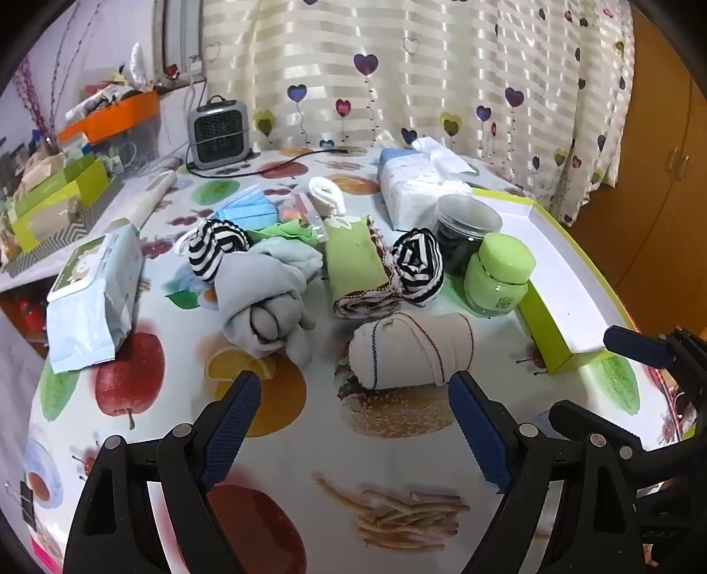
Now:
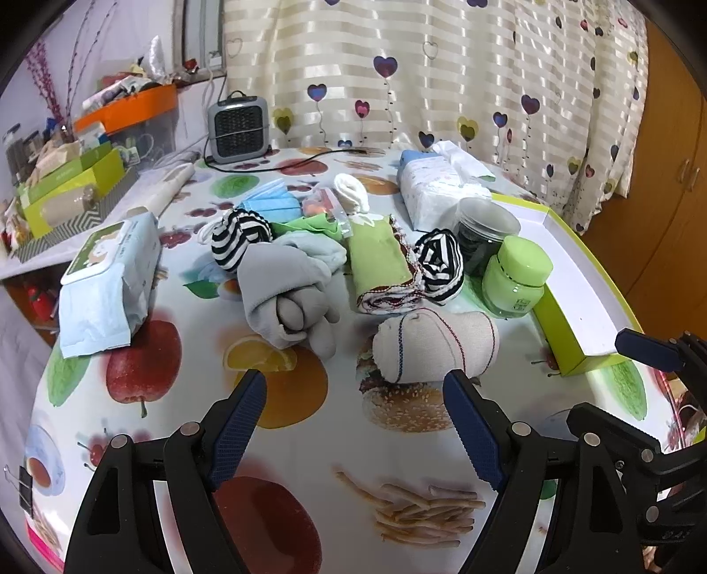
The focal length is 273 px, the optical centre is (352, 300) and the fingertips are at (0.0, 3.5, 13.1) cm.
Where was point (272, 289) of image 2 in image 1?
[247, 298]
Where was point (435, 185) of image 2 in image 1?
[413, 183]
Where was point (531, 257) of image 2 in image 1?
[513, 254]
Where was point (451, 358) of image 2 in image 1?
[427, 362]
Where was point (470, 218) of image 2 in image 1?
[449, 217]
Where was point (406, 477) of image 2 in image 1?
[387, 483]
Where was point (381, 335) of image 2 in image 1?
[356, 342]
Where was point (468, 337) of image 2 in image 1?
[445, 341]
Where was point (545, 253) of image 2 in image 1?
[527, 249]
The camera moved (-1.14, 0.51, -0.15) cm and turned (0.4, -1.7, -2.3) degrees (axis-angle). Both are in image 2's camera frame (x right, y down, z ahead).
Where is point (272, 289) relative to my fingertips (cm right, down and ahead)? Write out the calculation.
In image 1: (247, 298)
Lens distortion: too large to triangulate
Estimated depth: about 16.3 cm
Right of the camera = (x - centre x) * depth / focal length = (272 - 352) * 16.3 / 273 = -4.8 cm
Down from the camera = (y - centre y) * depth / focal length = (289 - 300) * 16.3 / 273 = -0.7 cm
Offset = (right, down, depth) - fingertips = (-4.8, -0.7, 16.3) - (0.0, 3.5, 13.1) = (-4.8, -4.2, 3.2) cm
Is that point where the fingertips would close? no
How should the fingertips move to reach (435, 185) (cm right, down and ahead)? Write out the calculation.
In image 1: (413, 183)
Lens distortion: too large to triangulate
Estimated depth: about 26.0 cm
Right of the camera: about 8.7 cm
Down from the camera: about -12.1 cm
Offset = (right, down, depth) - fingertips = (8.7, -12.1, 26.0) - (0.0, 3.5, 13.1) = (8.7, -15.6, 12.9) cm
Is that point where the fingertips would close? no
